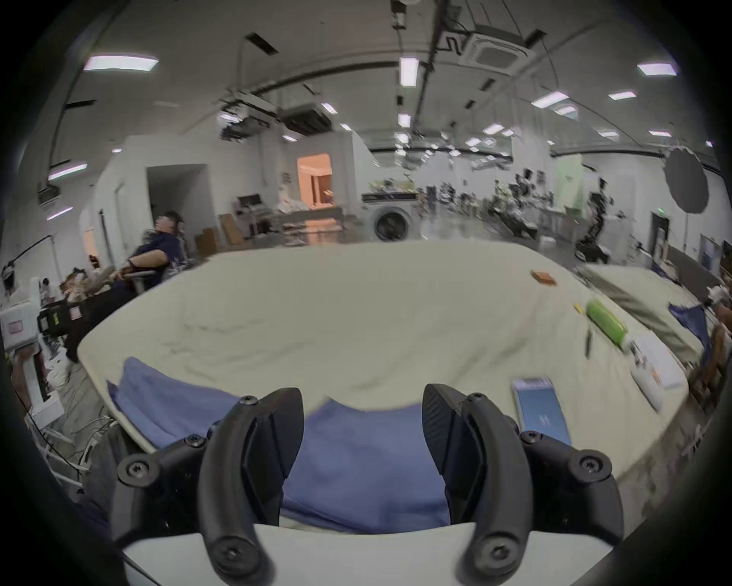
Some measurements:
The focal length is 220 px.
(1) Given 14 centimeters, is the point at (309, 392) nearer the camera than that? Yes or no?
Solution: No
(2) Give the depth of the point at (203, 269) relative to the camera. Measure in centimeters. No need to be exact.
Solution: 100 centimeters
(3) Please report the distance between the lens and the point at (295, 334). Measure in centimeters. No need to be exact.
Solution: 46 centimeters
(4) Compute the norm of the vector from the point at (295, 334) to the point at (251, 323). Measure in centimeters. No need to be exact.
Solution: 15 centimeters
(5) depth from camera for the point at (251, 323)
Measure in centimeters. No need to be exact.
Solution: 50 centimeters
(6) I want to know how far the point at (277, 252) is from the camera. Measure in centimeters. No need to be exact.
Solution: 116 centimeters
